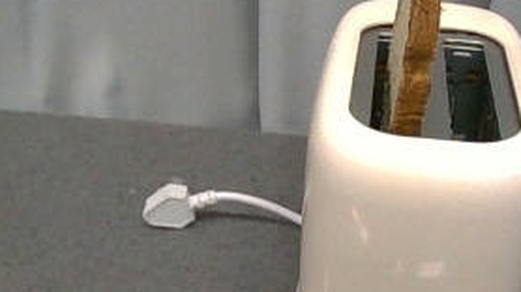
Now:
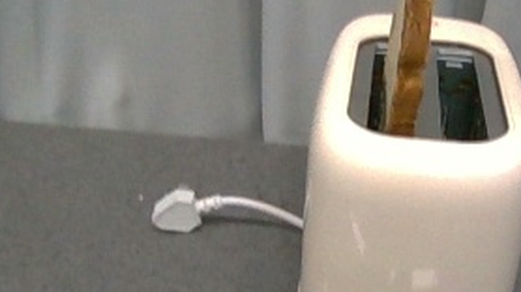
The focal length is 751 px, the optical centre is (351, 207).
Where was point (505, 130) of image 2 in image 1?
[518, 126]
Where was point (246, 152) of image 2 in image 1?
[242, 143]
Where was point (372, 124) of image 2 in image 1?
[375, 119]
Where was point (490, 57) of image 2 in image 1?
[500, 45]
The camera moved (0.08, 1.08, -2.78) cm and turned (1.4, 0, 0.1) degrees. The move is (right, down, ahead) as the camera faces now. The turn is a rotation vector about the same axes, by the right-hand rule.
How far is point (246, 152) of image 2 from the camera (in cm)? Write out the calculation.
In image 1: (242, 143)
Lens distortion: small
Without the rotation = (242, 143) rotated by (-1.4, 0, -0.1) degrees = (242, 162)
Shift in y = 162 − 152 = 10 px
Pixels from centre = 162 − 207 = -45 px
Depth = (focal length × move down − pixels from centre × move ahead) / shift = (751 × 1.08 − (-45) × (-2.78)) / 10 = (811.08 − 125.1) / 10 = 685.98 / 10 = 68.6 cm
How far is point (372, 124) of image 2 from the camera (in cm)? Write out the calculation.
In image 1: (375, 119)
Lens distortion: small
Without the rotation = (375, 119) rotated by (-1.4, 0, -0.1) degrees = (375, 138)
Shift in y = 138 − 124 = 14 px
Pixels from centre = 138 − 207 = -69 px
Depth = (focal length × move down − pixels from centre × move ahead) / shift = (751 × 1.08 − (-69) × (-2.78)) / 14 = (811.08 − 191.82) / 14 = 619.26 / 14 = 44.2 cm
